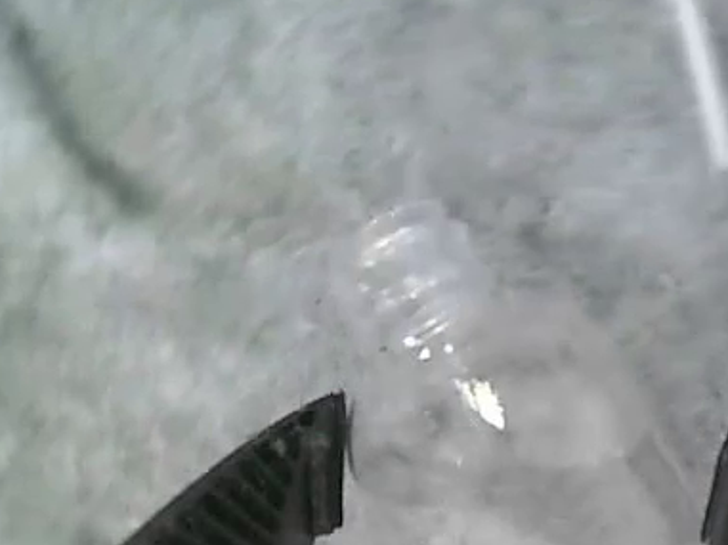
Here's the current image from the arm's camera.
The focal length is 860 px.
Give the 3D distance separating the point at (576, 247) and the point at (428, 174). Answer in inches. 1.0 inches.
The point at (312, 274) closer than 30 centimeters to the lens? Yep.
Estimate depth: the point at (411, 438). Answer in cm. 14.7 centimeters.
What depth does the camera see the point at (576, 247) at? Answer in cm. 13.5 centimeters.
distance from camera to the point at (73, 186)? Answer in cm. 13.3 centimeters.
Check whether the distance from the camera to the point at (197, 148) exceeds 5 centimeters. Yep.
